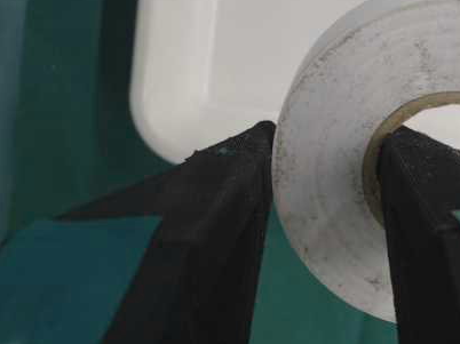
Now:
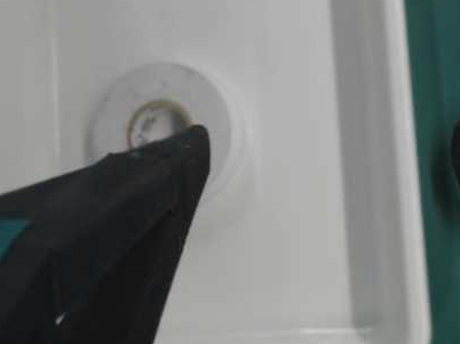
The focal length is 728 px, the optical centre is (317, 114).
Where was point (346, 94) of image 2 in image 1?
out of view
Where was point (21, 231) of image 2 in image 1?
on the gripper
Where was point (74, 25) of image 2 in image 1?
out of view
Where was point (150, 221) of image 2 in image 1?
on the gripper
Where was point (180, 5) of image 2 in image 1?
out of view
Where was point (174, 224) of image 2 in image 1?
on the gripper
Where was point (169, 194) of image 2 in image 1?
on the gripper
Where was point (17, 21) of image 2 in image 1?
out of view
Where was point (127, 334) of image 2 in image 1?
on the gripper
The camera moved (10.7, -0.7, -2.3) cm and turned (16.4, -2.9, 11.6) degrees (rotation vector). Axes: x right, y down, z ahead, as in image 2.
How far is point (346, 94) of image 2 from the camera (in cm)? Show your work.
In image 1: out of view, so can't triangulate
Depth by eye ≈ 37.9 cm
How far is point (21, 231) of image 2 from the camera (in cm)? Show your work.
In image 1: it moves with the camera, so can't triangulate
Depth by eye ≈ 9.6 cm
